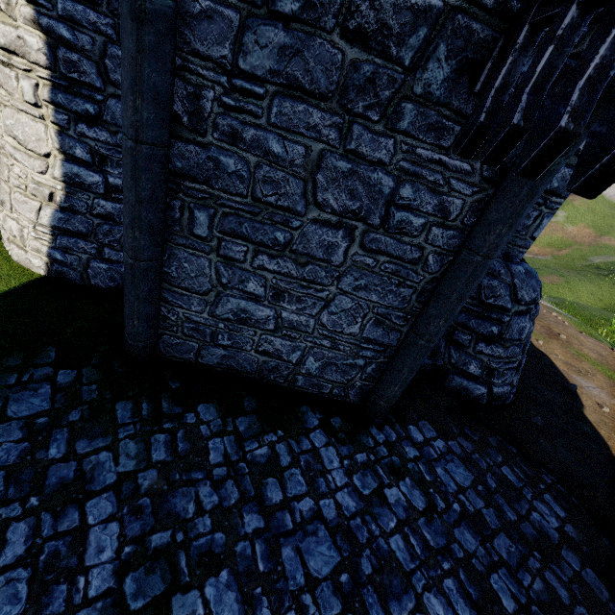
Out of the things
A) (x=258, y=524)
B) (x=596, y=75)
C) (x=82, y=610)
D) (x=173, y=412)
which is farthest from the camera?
(x=173, y=412)

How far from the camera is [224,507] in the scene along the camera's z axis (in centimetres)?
357

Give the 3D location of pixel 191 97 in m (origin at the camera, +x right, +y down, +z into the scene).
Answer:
(-1.15, -2.09, 3.07)

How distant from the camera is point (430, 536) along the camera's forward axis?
4016 mm

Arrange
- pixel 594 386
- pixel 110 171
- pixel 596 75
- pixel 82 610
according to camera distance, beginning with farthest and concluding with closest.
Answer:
pixel 594 386, pixel 110 171, pixel 82 610, pixel 596 75

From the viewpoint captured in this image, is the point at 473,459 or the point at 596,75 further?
the point at 473,459

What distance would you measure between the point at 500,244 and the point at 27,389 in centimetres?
605

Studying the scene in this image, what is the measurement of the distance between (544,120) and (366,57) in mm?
1759

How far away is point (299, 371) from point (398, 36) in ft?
14.0

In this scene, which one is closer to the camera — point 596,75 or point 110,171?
point 596,75

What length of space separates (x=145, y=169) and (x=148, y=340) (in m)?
2.46

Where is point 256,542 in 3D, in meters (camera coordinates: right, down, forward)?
(-0.57, 2.59, 3.39)

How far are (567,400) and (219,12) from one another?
10189 mm

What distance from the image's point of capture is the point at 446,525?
4211mm

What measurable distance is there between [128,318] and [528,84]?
16.0ft

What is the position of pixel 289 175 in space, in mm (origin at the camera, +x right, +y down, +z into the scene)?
(-198, -1474, 3430)

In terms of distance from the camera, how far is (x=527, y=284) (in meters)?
5.92

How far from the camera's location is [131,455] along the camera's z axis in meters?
3.66

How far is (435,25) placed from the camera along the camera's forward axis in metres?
2.61

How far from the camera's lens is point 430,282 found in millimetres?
4109

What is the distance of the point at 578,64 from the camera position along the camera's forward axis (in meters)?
1.70

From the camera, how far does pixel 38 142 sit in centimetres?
482

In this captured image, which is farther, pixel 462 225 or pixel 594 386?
pixel 594 386
